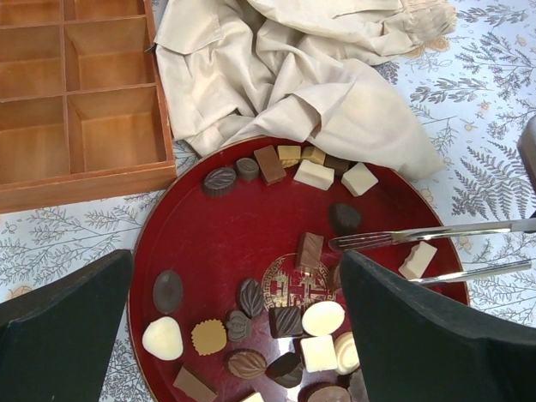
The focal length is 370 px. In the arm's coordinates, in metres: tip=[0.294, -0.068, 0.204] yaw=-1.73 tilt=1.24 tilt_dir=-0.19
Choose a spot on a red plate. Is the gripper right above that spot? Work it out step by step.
Red plate: at (223, 239)
Where the gripper would land: (221, 307)
Error right in the image ≈ 0.001 m
Error up in the image ≈ 0.062 m
Image right, in the arm's axes = (cos(yaw), sin(yaw)) = (cos(-1.73), sin(-1.73)) = (-0.159, -0.987)
Image up, in the arm's axes = (-sin(yaw), cos(yaw)) = (0.987, -0.159)
Move = error right × image right + error up × image up = 0.001 × (-0.159, -0.987) + 0.062 × (0.987, -0.159) = (0.061, -0.011) m
New position = tip + move = (0.294, -0.068) + (0.061, -0.011) = (0.355, -0.079) m
Distance to move = √(0.061² + (-0.011)²) = 0.062 m
Lined up (within 0.02 m)? 0.062 ≥ 0.02, so no
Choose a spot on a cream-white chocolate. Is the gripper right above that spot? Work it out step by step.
Cream-white chocolate: at (418, 261)
Where the gripper would land: (221, 307)
Error right in the image ≈ 0.182 m
Error up in the image ≈ 0.042 m
Image right, in the arm's axes = (cos(yaw), sin(yaw)) = (cos(-1.73), sin(-1.73)) = (-0.159, -0.987)
Image up, in the arm's axes = (-sin(yaw), cos(yaw)) = (0.987, -0.159)
Move = error right × image right + error up × image up = 0.182 × (-0.159, -0.987) + 0.042 × (0.987, -0.159) = (0.013, -0.186) m
New position = tip + move = (0.294, -0.068) + (0.013, -0.186) = (0.307, -0.254) m
Distance to move = √(0.013² + (-0.186)²) = 0.186 m
Lined up (within 0.02 m)? 0.186 ≥ 0.02, so no
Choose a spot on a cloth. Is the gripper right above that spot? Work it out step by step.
Cloth: at (266, 73)
Where the gripper would land: (221, 307)
Error right in the image ≈ 0.042 m
Error up in the image ≈ 0.240 m
Image right, in the arm's axes = (cos(yaw), sin(yaw)) = (cos(-1.73), sin(-1.73)) = (-0.159, -0.987)
Image up, in the arm's axes = (-sin(yaw), cos(yaw)) = (0.987, -0.159)
Move = error right × image right + error up × image up = 0.042 × (-0.159, -0.987) + 0.240 × (0.987, -0.159) = (0.230, -0.080) m
New position = tip + move = (0.294, -0.068) + (0.230, -0.080) = (0.524, -0.148) m
Distance to move = √(0.230² + (-0.080)²) = 0.244 m
Lined up (within 0.02 m)? 0.244 ≥ 0.02, so no
